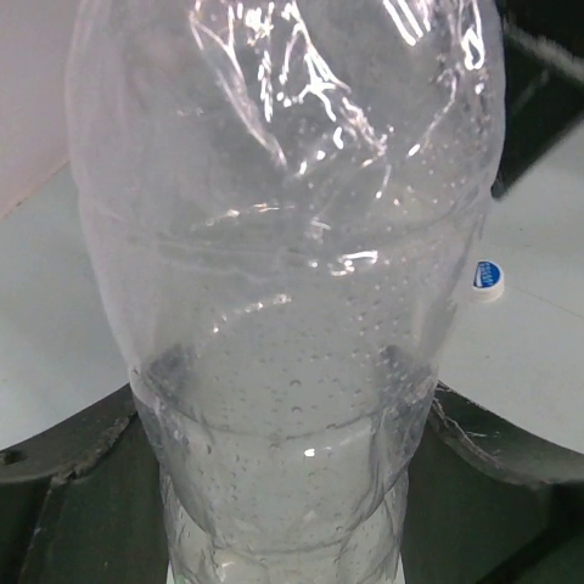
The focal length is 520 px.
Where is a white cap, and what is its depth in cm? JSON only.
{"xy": [489, 280], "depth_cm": 39.0}
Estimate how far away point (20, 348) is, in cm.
48.3
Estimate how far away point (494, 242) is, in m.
0.412
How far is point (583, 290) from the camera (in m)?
0.369
